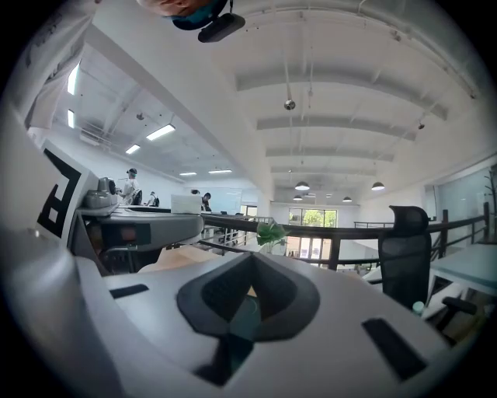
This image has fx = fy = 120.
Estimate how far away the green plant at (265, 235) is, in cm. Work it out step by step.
Physical size ≈ 12.1 cm
Endpoints: (258, 244), (277, 224)
Size in the image = √((277 - 258)² + (244 - 224)²) = 28 px
Distance = focal length · physical size / size in the image = 120 · 12.1 / 28 = 51.9 cm
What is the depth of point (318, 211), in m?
5.530
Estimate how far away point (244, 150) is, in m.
2.666
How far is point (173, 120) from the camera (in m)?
2.792
